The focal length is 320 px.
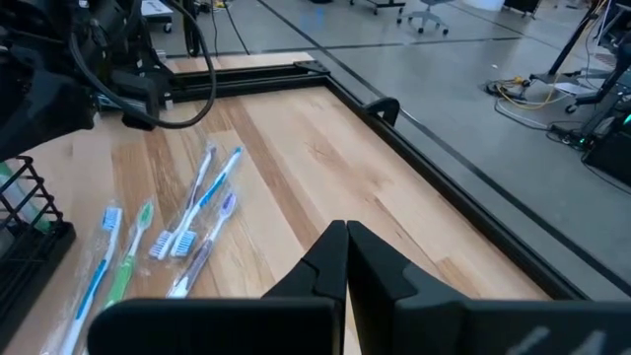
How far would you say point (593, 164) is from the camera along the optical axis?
2.262 m

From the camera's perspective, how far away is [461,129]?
2422mm

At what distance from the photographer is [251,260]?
338 mm

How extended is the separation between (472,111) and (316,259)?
9.676ft

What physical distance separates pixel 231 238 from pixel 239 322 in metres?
0.334

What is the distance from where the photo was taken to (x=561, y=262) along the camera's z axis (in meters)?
1.547

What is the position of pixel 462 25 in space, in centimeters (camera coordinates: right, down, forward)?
(217.4, -227.9, 471.6)

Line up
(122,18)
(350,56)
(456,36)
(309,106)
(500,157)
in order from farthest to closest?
(456,36)
(350,56)
(500,157)
(309,106)
(122,18)

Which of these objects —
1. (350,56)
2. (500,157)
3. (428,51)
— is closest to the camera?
(500,157)

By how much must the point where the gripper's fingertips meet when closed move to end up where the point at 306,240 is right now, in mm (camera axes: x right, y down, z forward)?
(-22, 52, 259)

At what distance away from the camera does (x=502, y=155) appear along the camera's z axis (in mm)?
2217

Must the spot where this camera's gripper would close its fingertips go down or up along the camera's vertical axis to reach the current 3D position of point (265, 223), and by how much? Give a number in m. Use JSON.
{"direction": "down", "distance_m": 0.034}

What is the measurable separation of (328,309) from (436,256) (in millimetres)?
376

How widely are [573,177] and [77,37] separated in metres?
2.678

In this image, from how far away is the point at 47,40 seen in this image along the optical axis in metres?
0.257

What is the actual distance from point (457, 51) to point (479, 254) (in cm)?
407.2

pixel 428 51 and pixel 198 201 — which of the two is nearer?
pixel 198 201

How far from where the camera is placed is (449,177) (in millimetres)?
462

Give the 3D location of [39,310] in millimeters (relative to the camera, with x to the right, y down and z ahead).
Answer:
(-237, 112, 272)

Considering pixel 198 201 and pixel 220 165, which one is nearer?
pixel 198 201

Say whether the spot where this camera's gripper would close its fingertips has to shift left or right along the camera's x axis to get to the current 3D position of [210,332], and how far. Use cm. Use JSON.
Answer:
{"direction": "left", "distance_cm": 2.3}

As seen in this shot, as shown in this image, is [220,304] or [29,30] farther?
[29,30]

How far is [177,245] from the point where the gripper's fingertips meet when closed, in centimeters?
27.1

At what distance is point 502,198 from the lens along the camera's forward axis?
1.863 metres

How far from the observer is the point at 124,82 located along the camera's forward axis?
279 millimetres

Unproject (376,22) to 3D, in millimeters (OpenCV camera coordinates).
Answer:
(810, -2123, 4323)

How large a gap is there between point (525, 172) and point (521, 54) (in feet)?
8.788
